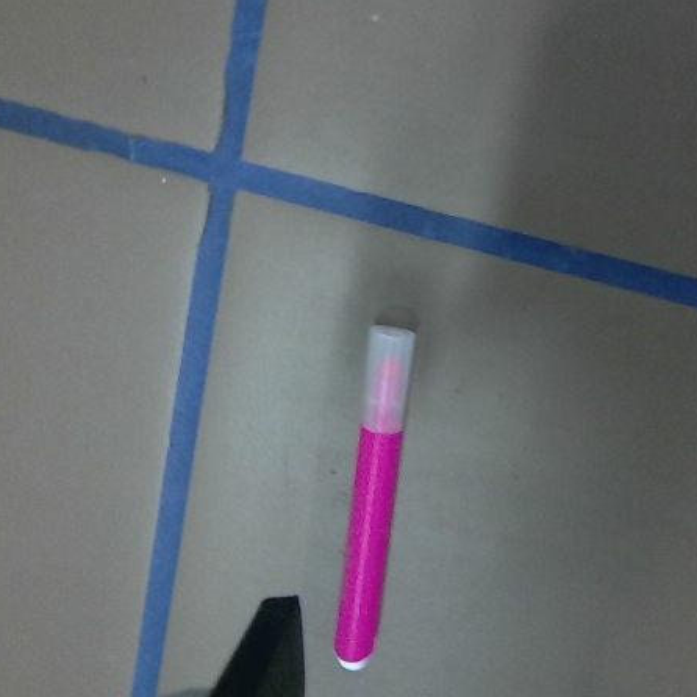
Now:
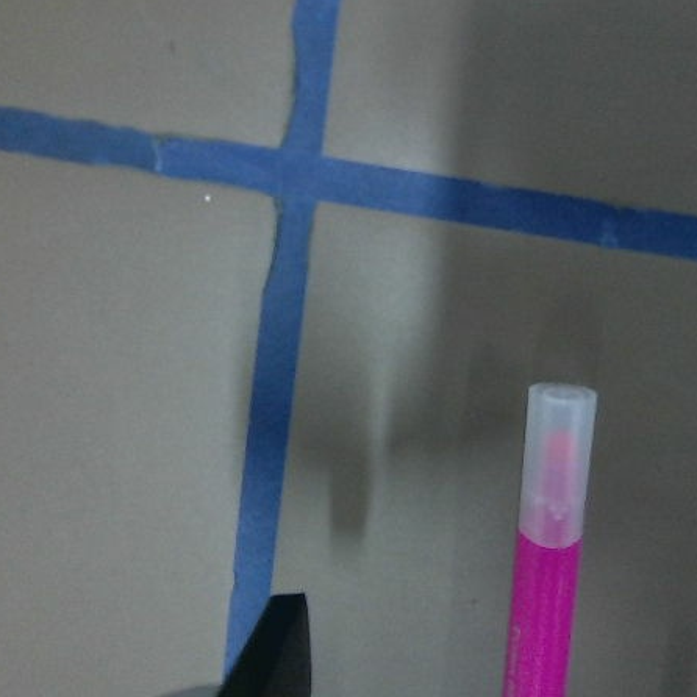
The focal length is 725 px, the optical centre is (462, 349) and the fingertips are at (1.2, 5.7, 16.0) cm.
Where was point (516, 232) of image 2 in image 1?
[367, 222]
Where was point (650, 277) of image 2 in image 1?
[455, 261]
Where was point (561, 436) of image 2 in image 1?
[390, 360]
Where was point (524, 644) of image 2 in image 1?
[361, 498]
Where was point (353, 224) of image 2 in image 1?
[260, 207]
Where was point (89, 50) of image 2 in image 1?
[90, 75]
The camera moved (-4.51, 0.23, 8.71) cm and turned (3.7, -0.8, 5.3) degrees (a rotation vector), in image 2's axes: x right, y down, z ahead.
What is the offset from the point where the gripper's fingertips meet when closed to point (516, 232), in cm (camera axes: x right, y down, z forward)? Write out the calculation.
Same point in image 1: (367, 222)
Lens distortion: small
Without the rotation = (367, 222) rotated by (-3.7, 0.8, -5.3) degrees = (369, 279)
Disparity in x = 369 − 516 = -147 px
Pixels from centre = 369 − 462 = -93 px
Depth = (focal length × move right − pixels from centre × move ahead) ÷ disparity = (725 × (-4.51) − (-93) × 8.71) ÷ (-147) = (-3269.75 − (-810.03)) ÷ (-147) = -2459.72 ÷ (-147) = 16.7 cm
Right of the camera = (x − centre x) × depth ÷ focal length = (516 − 462) × 16.7 ÷ 725 = 1.2 cm
Down from the camera = (y − centre y) × depth ÷ focal length = (232 − 349) × 16.7 ÷ 725 = -2.7 cm
Offset = (right, down, depth) − fingertips = (1.2, -2.7, 16.7) − (1.2, 5.7, 16.0) = (0.0, -8.4, 0.7) cm
Between the fingers? no
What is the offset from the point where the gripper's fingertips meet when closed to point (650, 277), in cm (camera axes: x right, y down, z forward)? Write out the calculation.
Same point in image 1: (455, 261)
Lens distortion: small
Without the rotation = (455, 261) rotated by (-3.7, 0.8, -5.3) degrees = (459, 309)
Disparity in x = 459 − 650 = -191 px
Pixels from centre = 459 − 462 = -3 px
Depth = (focal length × move right − pixels from centre × move ahead) ÷ disparity = (725 × (-4.51) − (-3) × 8.71) ÷ (-191) = (-3269.75 − (-26.13)) ÷ (-191) = -3243.62 ÷ (-191) = 17.0 cm
Right of the camera = (x − centre x) × depth ÷ focal length = (650 − 462) × 17.0 ÷ 725 = 4.4 cm
Down from the camera = (y − centre y) × depth ÷ focal length = (277 − 349) × 17.0 ÷ 725 = -1.7 cm
Offset = (right, down, depth) − fingertips = (4.4, -1.7, 17.0) − (1.2, 5.7, 16.0) = (3.2, -7.4, 1.0) cm
Between the fingers? no
